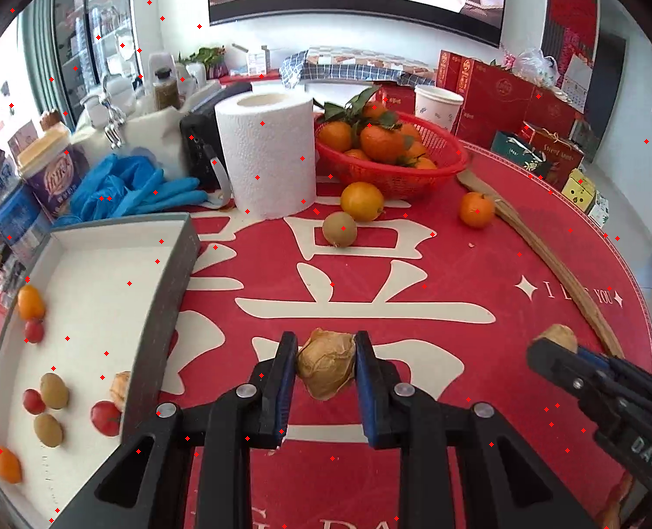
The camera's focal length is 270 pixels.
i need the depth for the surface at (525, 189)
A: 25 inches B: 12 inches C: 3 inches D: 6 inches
B
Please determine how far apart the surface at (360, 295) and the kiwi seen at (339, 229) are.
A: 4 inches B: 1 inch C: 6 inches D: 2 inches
D
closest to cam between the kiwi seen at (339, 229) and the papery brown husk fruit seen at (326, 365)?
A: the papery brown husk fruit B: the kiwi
A
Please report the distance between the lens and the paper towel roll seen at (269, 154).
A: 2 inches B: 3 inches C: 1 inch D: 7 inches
D
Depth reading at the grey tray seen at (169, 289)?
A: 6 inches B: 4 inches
A
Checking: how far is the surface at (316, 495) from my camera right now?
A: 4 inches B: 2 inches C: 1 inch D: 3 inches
A
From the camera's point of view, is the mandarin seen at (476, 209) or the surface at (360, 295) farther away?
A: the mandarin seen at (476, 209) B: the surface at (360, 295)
A
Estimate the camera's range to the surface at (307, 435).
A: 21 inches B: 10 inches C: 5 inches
C
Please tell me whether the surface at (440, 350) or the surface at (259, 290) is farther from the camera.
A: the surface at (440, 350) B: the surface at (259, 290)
B
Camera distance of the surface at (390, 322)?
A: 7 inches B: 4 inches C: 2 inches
A
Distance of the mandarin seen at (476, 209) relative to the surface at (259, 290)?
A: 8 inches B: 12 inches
A
